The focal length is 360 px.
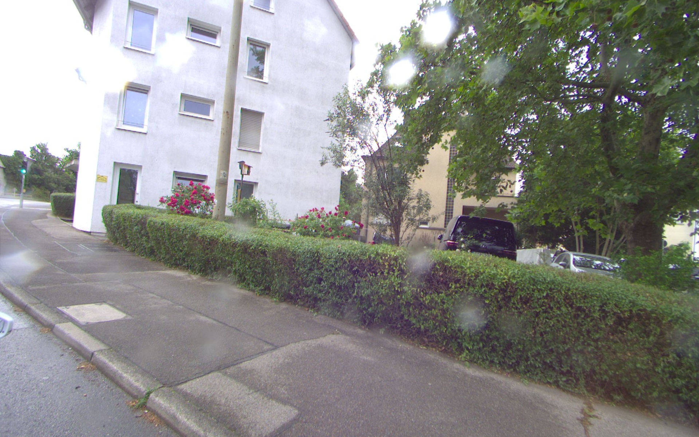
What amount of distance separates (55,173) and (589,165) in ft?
278

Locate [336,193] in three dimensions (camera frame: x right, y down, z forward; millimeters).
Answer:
(-616, -1444, 15500)

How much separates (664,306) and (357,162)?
5.18 meters

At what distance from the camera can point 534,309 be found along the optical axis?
144 inches

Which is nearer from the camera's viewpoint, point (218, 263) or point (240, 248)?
point (240, 248)

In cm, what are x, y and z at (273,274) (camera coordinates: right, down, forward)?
(-126, 72, 582)

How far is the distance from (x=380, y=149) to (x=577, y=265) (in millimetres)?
7778

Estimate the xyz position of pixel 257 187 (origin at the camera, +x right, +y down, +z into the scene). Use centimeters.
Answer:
(-375, -158, 1441)

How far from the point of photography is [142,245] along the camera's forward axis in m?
8.76

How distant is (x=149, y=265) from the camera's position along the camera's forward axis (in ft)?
25.8

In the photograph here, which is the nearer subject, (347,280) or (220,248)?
(347,280)

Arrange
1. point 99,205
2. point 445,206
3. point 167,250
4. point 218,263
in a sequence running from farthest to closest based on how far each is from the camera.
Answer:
1. point 445,206
2. point 99,205
3. point 167,250
4. point 218,263

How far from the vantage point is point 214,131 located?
1358cm

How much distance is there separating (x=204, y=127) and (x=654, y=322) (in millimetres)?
13834

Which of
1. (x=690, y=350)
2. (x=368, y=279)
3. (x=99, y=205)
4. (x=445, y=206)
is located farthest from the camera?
(x=445, y=206)

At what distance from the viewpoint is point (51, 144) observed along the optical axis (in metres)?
64.6

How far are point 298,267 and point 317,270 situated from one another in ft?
1.09

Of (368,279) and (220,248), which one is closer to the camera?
(368,279)

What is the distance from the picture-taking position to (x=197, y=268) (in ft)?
23.9

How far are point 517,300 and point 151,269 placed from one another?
6944 millimetres

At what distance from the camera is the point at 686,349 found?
2.93m

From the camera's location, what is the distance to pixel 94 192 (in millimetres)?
12071

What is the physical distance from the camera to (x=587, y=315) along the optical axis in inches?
130
